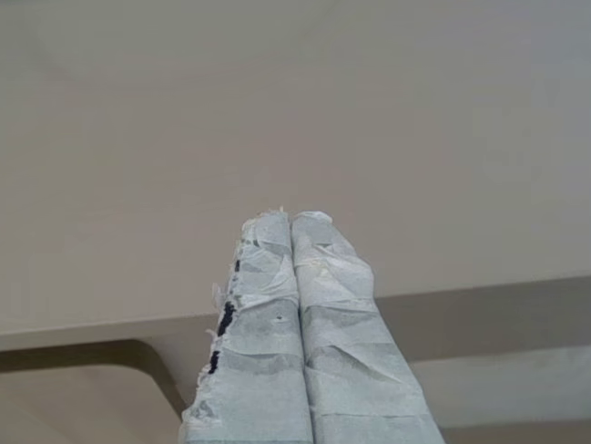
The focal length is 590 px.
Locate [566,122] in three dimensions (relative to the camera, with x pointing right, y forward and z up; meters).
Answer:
(0.129, 0.299, 0.047)

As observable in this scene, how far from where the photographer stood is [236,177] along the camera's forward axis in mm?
297

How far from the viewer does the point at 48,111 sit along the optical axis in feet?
1.12

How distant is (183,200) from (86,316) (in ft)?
0.24

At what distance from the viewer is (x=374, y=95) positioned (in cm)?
32.3

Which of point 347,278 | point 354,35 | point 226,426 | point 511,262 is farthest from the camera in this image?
point 354,35

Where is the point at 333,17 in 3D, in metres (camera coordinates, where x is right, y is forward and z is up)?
(0.022, 0.366, 0.121)

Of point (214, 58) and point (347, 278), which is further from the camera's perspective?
point (214, 58)

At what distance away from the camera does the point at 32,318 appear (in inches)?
10.07

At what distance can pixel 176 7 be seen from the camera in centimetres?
38.9

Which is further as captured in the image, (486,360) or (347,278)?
(486,360)

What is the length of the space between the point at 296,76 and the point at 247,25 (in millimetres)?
58

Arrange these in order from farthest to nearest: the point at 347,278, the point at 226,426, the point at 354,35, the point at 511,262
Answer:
the point at 354,35, the point at 511,262, the point at 347,278, the point at 226,426

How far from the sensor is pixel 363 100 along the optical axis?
322mm

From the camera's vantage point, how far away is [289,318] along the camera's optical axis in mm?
105

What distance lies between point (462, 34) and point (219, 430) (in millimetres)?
314

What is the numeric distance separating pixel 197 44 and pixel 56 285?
17.7 centimetres

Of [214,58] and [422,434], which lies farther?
[214,58]

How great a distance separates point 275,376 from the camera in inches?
3.58

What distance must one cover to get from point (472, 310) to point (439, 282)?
2.1 cm

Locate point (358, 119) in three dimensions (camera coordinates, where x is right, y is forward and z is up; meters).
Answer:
(0.031, 0.313, 0.052)

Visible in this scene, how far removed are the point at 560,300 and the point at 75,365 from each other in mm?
215

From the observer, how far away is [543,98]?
310mm
